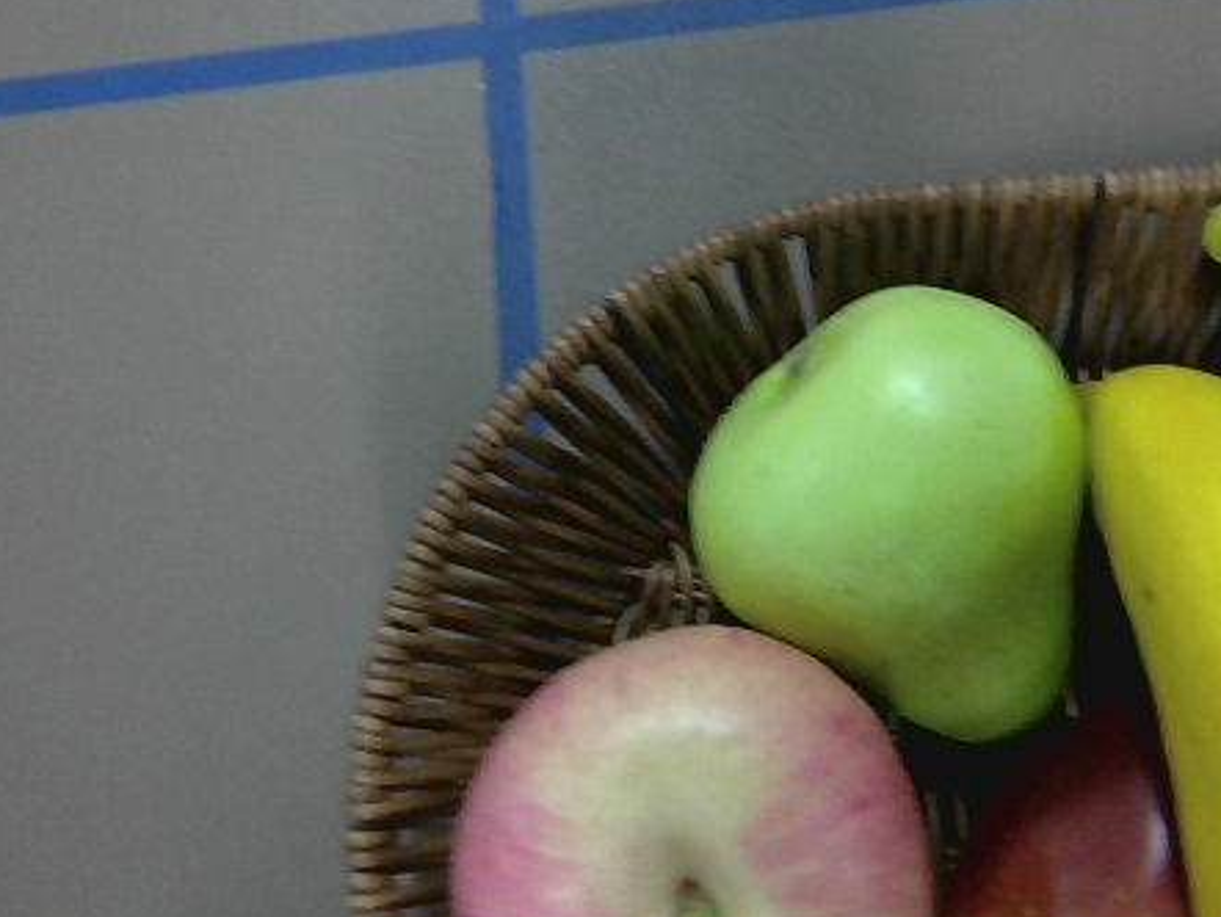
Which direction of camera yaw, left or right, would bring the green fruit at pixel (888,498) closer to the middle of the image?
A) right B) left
A) right
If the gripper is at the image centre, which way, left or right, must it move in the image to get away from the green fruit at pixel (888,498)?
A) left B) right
A) left
